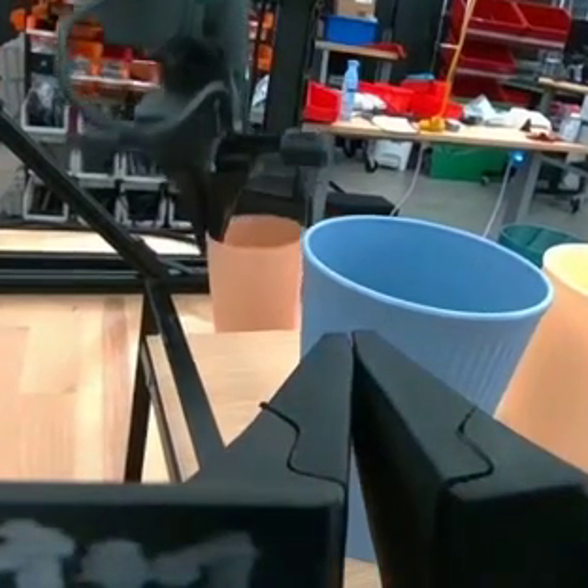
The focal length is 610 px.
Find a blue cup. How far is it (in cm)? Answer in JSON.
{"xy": [411, 279], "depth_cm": 23.6}
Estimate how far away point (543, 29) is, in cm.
477.8
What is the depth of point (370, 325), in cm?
17.1
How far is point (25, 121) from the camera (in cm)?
213.2
